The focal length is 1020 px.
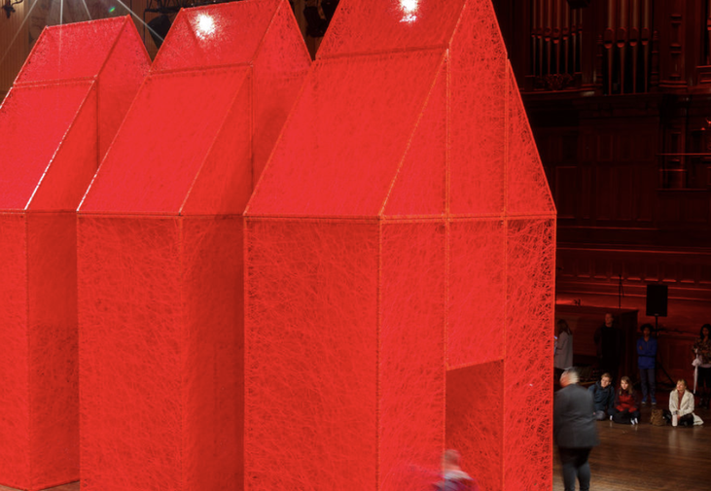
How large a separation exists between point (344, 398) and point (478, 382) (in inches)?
65.4

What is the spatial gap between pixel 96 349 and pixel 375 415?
280cm

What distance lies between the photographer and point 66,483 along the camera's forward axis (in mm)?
9350

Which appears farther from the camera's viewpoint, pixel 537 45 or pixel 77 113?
pixel 537 45

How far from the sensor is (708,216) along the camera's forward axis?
15.0 meters

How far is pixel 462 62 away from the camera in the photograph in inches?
302

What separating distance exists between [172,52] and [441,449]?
4.20 m

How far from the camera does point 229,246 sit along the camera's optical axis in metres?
8.25

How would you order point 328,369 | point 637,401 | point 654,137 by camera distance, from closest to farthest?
point 328,369 < point 637,401 < point 654,137

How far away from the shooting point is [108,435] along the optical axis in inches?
332

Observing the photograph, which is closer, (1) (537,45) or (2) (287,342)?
(2) (287,342)

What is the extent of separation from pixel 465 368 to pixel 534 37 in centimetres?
928

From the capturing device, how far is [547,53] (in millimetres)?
16316

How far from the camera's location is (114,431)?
8.38m

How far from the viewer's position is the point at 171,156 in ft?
27.3

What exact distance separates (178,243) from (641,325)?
7.78 m

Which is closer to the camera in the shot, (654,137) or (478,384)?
(478,384)

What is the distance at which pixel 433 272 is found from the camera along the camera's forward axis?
24.3 ft

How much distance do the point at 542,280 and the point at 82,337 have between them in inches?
155

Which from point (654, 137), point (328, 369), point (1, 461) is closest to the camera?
point (328, 369)

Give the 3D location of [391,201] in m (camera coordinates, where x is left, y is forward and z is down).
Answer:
(-0.24, 7.01, -0.30)

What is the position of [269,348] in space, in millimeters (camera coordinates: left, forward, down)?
(631, 7498, 759)

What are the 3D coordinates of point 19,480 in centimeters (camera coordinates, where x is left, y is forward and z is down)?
(305, 911, 214)
